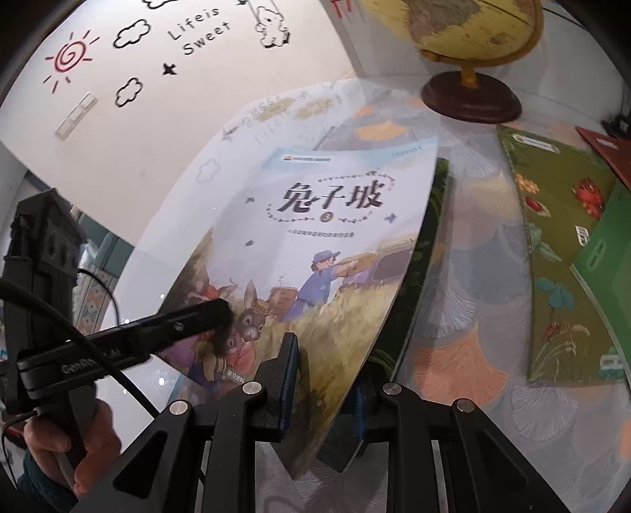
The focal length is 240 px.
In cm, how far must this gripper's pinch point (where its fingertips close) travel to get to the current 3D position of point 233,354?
5.6

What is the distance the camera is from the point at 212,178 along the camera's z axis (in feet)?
1.117

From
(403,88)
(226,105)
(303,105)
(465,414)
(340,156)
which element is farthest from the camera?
(226,105)

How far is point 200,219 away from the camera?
293mm

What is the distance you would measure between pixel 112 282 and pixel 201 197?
3.952ft

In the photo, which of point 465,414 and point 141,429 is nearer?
point 465,414

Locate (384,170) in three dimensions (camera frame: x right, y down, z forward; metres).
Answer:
(0.050, -0.080, 0.164)

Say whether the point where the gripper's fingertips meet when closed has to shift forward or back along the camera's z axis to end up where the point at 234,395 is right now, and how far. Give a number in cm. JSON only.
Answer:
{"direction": "back", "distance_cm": 5.8}

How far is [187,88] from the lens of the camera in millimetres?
861

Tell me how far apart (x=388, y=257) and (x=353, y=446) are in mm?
103

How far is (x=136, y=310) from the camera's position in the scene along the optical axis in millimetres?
278

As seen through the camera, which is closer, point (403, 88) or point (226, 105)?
point (403, 88)

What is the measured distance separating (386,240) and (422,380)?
0.264ft

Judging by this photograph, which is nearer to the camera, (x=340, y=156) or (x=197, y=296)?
(x=197, y=296)

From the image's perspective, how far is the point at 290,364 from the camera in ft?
0.307

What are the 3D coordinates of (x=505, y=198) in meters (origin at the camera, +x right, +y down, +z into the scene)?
(0.136, -0.057, 0.131)

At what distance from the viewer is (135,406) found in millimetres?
201

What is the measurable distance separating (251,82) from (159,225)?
1.391 meters

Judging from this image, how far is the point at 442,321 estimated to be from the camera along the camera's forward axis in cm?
12.2

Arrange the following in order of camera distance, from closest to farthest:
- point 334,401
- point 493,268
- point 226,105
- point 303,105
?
point 334,401 → point 493,268 → point 303,105 → point 226,105

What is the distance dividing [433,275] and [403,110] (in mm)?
221

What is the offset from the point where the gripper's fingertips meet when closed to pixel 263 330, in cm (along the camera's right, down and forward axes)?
(-3.4, -0.5, 1.3)

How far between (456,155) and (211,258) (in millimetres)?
224

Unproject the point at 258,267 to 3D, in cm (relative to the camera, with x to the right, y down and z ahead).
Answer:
(-4.1, -0.7, 16.6)

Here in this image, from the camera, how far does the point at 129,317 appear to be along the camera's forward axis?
28.3 centimetres

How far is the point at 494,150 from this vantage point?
0.493 ft

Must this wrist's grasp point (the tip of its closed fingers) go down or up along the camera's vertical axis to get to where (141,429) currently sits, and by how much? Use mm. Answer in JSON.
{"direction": "down", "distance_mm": 139}
